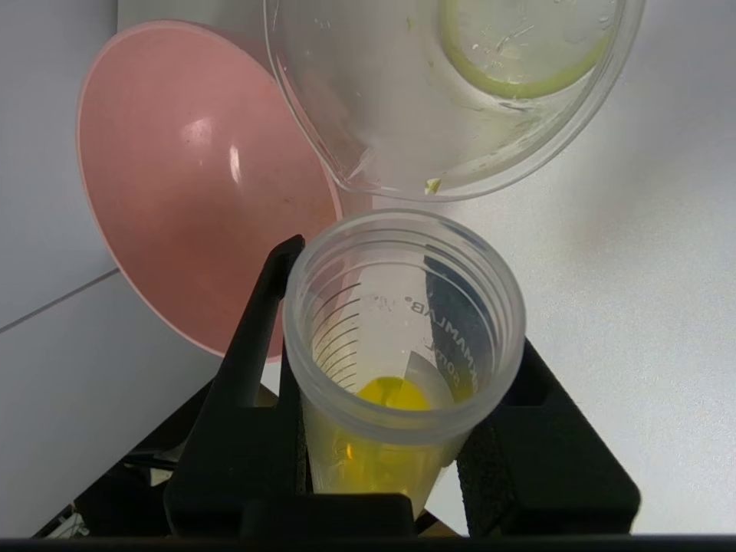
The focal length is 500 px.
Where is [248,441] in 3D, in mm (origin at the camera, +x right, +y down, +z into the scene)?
(-18, 24, 72)

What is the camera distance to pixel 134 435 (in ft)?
2.08

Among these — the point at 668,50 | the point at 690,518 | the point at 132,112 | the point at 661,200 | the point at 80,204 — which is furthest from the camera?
the point at 80,204

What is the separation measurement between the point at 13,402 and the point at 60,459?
0.15m

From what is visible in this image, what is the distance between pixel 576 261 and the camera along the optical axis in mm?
225

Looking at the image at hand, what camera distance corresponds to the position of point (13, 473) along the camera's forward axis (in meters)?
0.42

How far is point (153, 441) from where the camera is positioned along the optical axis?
79.4 centimetres

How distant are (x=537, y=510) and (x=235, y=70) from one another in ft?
0.73

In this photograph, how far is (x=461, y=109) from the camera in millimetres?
215

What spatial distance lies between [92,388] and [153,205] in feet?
0.99

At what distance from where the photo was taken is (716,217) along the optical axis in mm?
194

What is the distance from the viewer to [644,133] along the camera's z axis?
192 millimetres

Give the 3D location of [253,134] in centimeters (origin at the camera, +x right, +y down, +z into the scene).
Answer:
(-6.1, -7.5, 25.9)

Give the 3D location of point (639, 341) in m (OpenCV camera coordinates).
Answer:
(0.119, 0.029, 0.228)

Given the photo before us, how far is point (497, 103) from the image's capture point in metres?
0.20

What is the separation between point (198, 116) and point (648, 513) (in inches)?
12.22

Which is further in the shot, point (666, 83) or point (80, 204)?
point (80, 204)

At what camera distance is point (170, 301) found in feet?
0.84

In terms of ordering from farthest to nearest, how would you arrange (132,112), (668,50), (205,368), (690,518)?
(205,368) → (690,518) → (132,112) → (668,50)

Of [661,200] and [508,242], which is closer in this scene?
[661,200]

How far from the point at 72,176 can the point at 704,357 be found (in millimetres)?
362

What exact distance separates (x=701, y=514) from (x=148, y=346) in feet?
1.60

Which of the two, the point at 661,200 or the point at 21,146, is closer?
the point at 661,200
